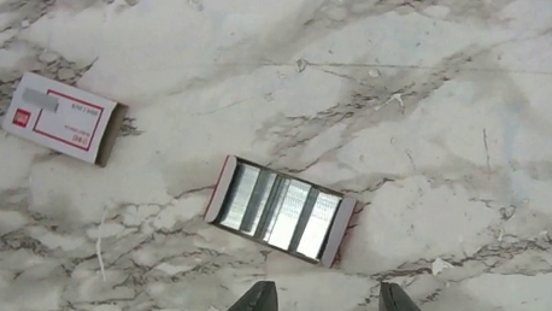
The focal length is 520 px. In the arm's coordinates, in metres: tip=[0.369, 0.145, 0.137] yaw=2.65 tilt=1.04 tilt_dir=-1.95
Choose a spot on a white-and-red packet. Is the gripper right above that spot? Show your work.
White-and-red packet: pixel (59, 116)
Where the gripper would land: (386, 300)
Gap right in the picture ≈ -0.189 m
Gap up in the picture ≈ 0.109 m
Picture right, in the arm's axes = (cos(yaw), sin(yaw)) = (cos(2.65), sin(2.65)) = (-0.882, 0.472)
Picture up, in the arm's axes = (-sin(yaw), cos(yaw)) = (-0.472, -0.882)
Move = gap right × picture right + gap up × picture up = -0.189 × (-0.882, 0.472) + 0.109 × (-0.472, -0.882) = (0.115, -0.185) m
New position = tip + move = (0.369, 0.145) + (0.115, -0.185) = (0.484, -0.040) m
Length of the move = √(0.115² + (-0.185)²) = 0.218 m
Lined up (within 0.02 m)? 0.218 ≥ 0.02, so no
